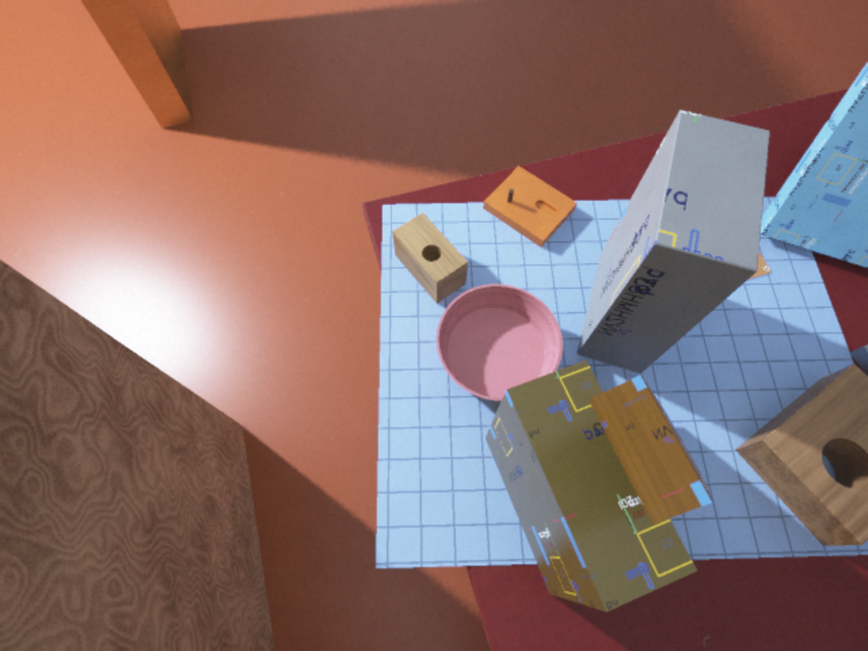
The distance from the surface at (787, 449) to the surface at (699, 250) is 19cm.
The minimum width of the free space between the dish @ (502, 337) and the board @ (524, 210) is 7cm.
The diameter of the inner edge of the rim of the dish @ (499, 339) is 10cm.
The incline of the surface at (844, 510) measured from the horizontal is 0°.
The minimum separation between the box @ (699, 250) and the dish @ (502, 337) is 2cm.
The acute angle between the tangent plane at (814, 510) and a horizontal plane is 90°.
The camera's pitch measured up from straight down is 24°.
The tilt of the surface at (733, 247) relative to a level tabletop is 0°.
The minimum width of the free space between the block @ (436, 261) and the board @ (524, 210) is 7cm.
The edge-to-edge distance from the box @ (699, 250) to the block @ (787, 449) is 9cm.
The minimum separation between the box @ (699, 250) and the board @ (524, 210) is 5cm.
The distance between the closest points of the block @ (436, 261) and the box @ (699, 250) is 11cm.
